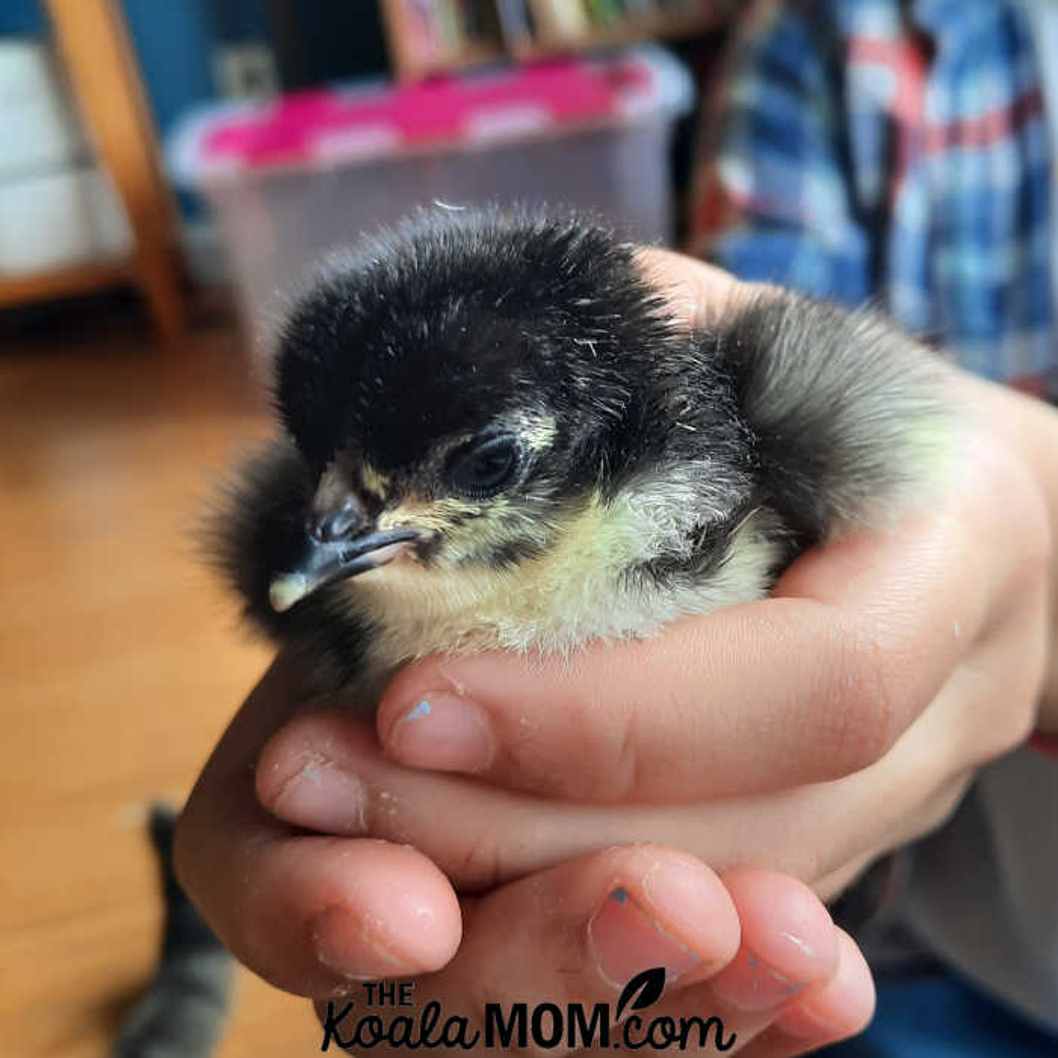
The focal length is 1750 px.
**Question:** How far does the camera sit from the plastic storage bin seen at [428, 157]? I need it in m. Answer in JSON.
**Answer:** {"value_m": 1.42}

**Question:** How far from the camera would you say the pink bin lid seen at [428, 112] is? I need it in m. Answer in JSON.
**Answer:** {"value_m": 1.45}

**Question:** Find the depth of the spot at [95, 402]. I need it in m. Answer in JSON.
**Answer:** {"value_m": 1.57}

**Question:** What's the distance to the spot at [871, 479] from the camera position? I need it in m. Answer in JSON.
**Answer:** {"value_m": 0.60}

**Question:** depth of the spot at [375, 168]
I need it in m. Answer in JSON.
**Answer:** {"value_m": 1.42}

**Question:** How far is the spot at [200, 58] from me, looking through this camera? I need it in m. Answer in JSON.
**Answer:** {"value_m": 1.83}

